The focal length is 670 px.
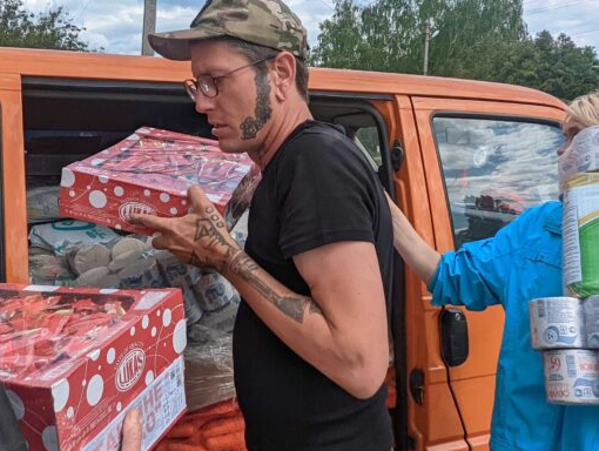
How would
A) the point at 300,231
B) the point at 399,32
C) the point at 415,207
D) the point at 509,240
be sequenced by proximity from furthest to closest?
the point at 399,32 → the point at 415,207 → the point at 509,240 → the point at 300,231

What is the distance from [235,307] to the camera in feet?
7.23

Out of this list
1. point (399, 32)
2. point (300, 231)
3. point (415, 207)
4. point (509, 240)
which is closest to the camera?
point (300, 231)

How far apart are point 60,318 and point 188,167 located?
0.74 m

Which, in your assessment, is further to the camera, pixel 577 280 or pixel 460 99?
pixel 460 99

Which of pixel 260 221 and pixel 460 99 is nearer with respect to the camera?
pixel 260 221

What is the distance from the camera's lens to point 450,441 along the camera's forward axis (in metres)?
2.31

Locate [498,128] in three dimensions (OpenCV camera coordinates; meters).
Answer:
(0.77, -0.38, 2.72)

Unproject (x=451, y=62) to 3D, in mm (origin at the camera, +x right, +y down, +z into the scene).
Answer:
(9051, -9867, 41246)

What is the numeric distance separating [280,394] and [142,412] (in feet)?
1.31

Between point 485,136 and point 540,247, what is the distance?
0.89 metres

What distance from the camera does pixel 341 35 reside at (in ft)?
140

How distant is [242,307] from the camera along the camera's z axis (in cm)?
176

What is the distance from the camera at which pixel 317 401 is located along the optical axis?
5.29ft

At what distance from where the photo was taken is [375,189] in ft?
5.31

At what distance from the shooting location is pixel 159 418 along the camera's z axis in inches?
56.2

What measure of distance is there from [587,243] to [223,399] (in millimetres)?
1103

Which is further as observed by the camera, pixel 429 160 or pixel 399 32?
pixel 399 32

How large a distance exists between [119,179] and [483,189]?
1482 millimetres

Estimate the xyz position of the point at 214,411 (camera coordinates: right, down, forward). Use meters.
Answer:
(-0.26, 0.56, 2.04)

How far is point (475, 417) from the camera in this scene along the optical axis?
93.5 inches

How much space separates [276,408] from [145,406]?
0.40m

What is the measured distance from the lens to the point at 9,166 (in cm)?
180
